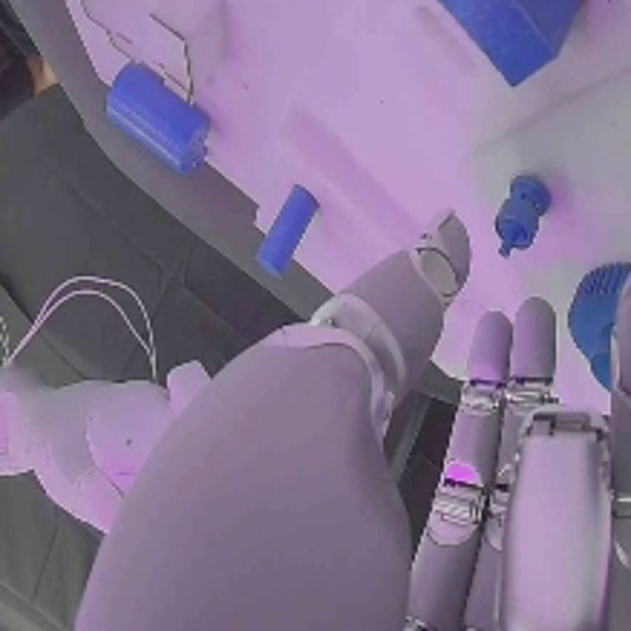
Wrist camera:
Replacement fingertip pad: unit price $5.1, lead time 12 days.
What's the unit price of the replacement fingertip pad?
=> The replacement fingertip pad costs $5.1 per unit.
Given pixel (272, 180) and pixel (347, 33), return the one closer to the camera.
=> Pixel (347, 33)
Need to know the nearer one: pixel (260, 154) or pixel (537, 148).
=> Pixel (537, 148)
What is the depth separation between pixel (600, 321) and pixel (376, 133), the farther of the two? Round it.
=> 3 cm
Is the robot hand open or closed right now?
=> Open, not gripping anything
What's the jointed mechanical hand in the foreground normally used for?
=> Grasping and handling objects
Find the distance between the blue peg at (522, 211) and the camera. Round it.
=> 11 cm
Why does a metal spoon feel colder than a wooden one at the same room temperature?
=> Metal conducts heat away from your skin faster than wood does.
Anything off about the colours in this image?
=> Yes, strong purple-pink tint
